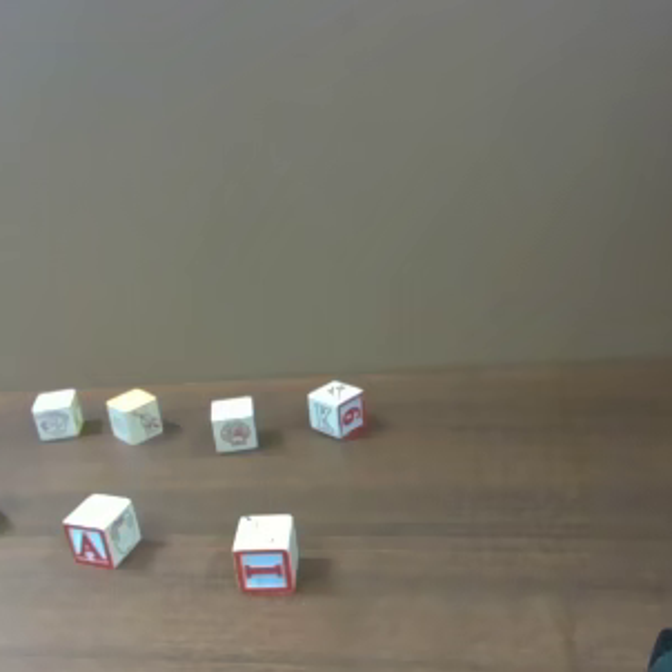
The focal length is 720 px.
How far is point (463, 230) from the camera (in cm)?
56.1
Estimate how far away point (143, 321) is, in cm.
63.0
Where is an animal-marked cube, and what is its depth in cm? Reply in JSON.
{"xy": [105, 532], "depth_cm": 40.7}
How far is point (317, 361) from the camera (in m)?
0.628
